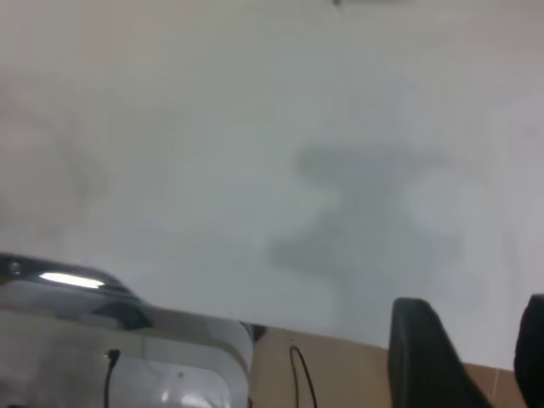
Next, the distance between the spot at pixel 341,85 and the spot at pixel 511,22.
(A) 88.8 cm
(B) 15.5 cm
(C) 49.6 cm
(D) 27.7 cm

(B)

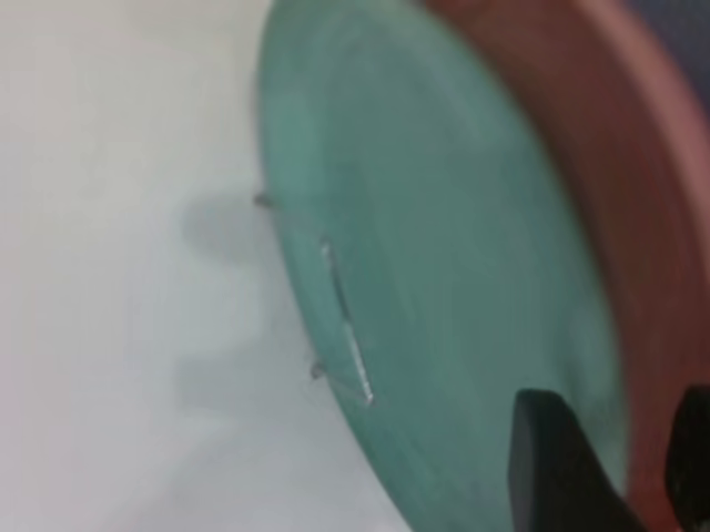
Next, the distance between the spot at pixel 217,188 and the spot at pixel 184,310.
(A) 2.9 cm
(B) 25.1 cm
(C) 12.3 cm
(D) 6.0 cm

(D)

